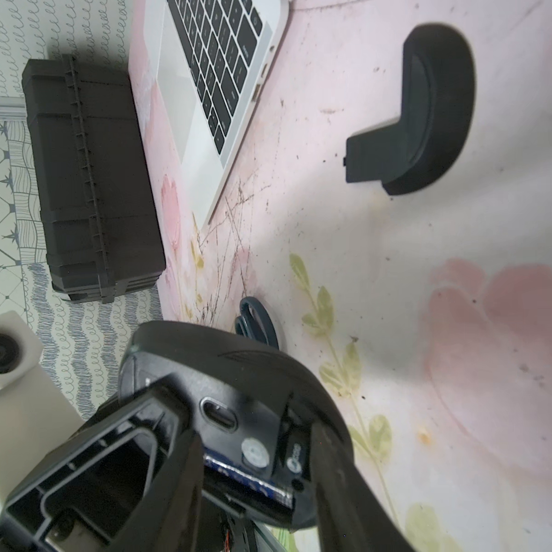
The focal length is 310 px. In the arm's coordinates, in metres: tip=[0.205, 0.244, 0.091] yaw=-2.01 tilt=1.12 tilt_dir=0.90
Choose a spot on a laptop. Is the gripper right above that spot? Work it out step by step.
Laptop: pixel (209, 41)
Going straight down, the gripper lands at: (272, 439)
Error right in the image ≈ -0.201 m
Error up in the image ≈ 0.177 m
Image right, in the arm's axes = (cos(yaw), sin(yaw)) = (cos(-2.01), sin(-2.01)) = (-0.425, -0.905)
Image up, in the arm's axes = (-sin(yaw), cos(yaw)) = (0.905, -0.425)
Move = error right × image right + error up × image up = -0.201 × (-0.425, -0.905) + 0.177 × (0.905, -0.425) = (0.246, 0.107) m
Target = tip + move = (0.205, 0.244) + (0.246, 0.107) = (0.451, 0.351) m
Distance to move = √(0.246² + 0.107²) = 0.268 m
Lined up (within 0.02 m)? 0.268 ≥ 0.02, so no
